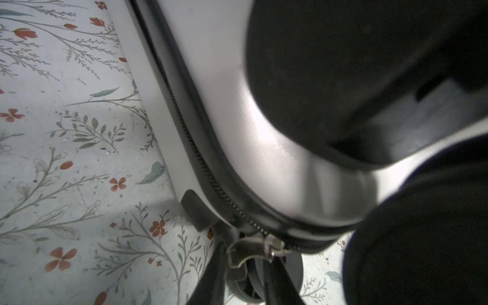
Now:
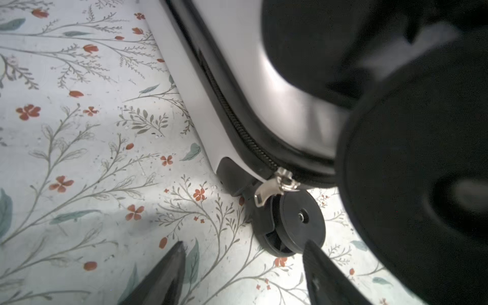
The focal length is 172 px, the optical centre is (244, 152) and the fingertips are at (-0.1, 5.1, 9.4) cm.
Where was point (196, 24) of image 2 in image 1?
[159, 29]
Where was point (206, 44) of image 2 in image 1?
[169, 53]
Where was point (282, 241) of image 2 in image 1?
[254, 289]
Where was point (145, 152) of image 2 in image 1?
[89, 172]
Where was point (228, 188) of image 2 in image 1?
[194, 223]
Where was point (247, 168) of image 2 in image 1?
[216, 212]
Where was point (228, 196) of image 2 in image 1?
[195, 229]
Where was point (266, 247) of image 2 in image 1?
[236, 292]
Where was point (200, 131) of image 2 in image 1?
[163, 150]
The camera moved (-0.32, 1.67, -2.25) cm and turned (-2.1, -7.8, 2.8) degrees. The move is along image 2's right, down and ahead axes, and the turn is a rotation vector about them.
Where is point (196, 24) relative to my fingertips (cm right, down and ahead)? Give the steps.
Same point in image 1: (159, 29)
Lens distortion: small
Corrected for the turn = (159, 29) rotated by (2.1, 7.8, -2.8) degrees = (179, 30)
Shift in x = 179 - 196 = -17 px
Pixels from centre = 179 - 244 = -65 px
Depth = (focal length * move right - pixels from centre * move ahead) / shift = (172 * (-0.32) - (-65) * (-2.25)) / (-17) = (-55.04 - 146.25) / (-17) = -201.29 / (-17) = 11.8 cm
Right of the camera ≈ -3.3 cm
Down from the camera ≈ -8.3 cm
From the fingertips = (right, down, depth) - fingertips = (-3.3, -8.3, 11.8) - (-0.1, 5.1, 9.4) = (-3.2, -13.4, 2.4) cm
Between the fingers? no
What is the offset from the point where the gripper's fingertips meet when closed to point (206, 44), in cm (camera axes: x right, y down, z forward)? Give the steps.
Same point in image 1: (169, 53)
Lens distortion: small
Corrected for the turn = (169, 53) rotated by (2.1, 7.8, -2.8) degrees = (190, 53)
Shift in x = 190 - 206 = -16 px
Pixels from centre = 190 - 244 = -54 px
Depth = (focal length * move right - pixels from centre * move ahead) / shift = (172 * (-0.32) - (-54) * (-2.25)) / (-16) = (-55.04 - 121.5) / (-16) = -176.54 / (-16) = 11.0 cm
Right of the camera ≈ -2.5 cm
Down from the camera ≈ -6.4 cm
From the fingertips = (right, down, depth) - fingertips = (-2.5, -6.4, 11.0) - (-0.1, 5.1, 9.4) = (-2.4, -11.5, 1.6) cm
Between the fingers? no
